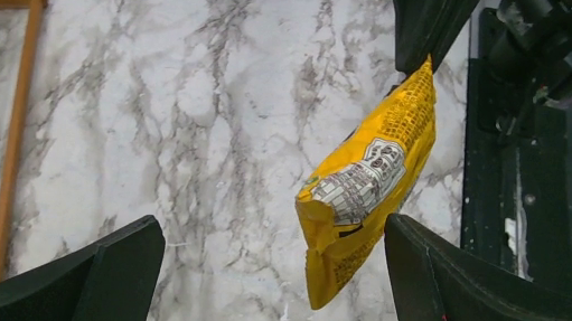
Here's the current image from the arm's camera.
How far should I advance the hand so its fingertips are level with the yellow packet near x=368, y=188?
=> 0.4 in.
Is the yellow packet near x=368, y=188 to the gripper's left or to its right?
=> Right.
